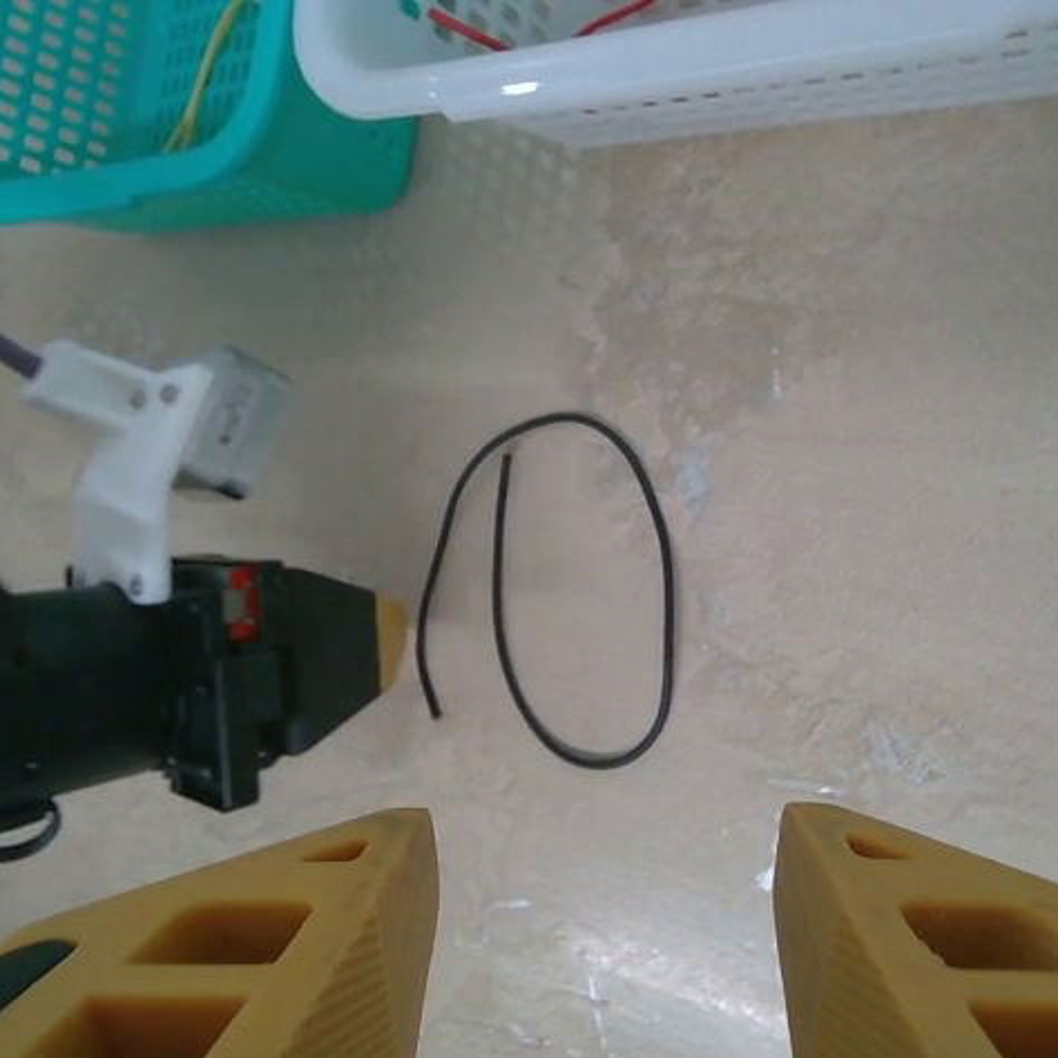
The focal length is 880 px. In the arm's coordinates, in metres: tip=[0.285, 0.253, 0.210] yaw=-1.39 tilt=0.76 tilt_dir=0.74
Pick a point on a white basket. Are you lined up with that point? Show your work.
White basket: pixel (693, 65)
Spot straight below the gripper: (901, 730)
Offset right in the image ≈ -0.021 m
Offset up in the image ≈ 0.156 m
Image right, in the arm's axes = (cos(yaw), sin(yaw)) = (cos(-1.39), sin(-1.39)) = (0.180, -0.984)
Image up, in the arm's axes = (-sin(yaw), cos(yaw)) = (0.984, 0.180)
Move = offset right × image right + offset up × image up = -0.021 × (0.180, -0.984) + 0.156 × (0.984, 0.180) = (0.150, 0.049) m
Target = tip + move = (0.285, 0.253) + (0.150, 0.049) = (0.435, 0.302) m
Distance to move = √(0.150² + 0.049²) = 0.158 m
Lined up (within 0.02 m)? 0.158 ≥ 0.02, so no
